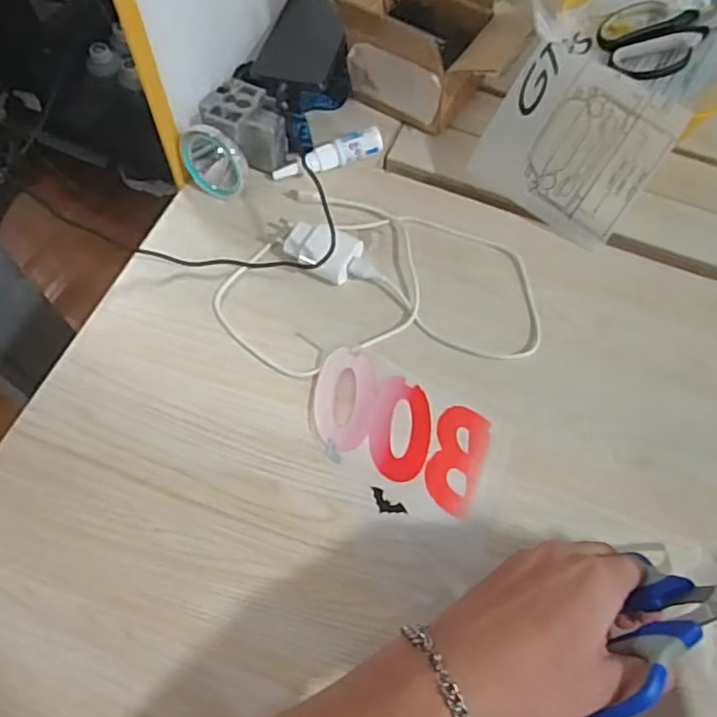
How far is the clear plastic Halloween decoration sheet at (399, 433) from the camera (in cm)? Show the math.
Edges: (311, 388), (482, 473)
Physical size ≈ 14.5 cm
Apparent size = sqrt((482 - 311)^2 + (473 - 388)^2) = 191 px
Focal length ≈ 590 px
Distance from the camera = focal length * physical size / apparent size = 590 * 14.5 / 191 = 44.8 cm
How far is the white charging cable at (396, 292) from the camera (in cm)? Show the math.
Edges: (211, 302), (528, 273)
Physical size ≈ 26.4 cm
Apparent size = sqrt((528 - 211)^2 + (302 - 273)^2) = 318 px
Distance from the camera = focal length * physical size / apparent size = 590 * 26.4 / 318 = 49.0 cm
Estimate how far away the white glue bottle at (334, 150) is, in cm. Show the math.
Edges: (272, 175), (382, 138)
Physical size ≈ 10.5 cm
Apparent size = sqrt((382 - 272)^2 + (175 - 138)^2) = 116 px
Distance from the camera = focal length * physical size / apparent size = 590 * 10.5 / 116 = 53.4 cm
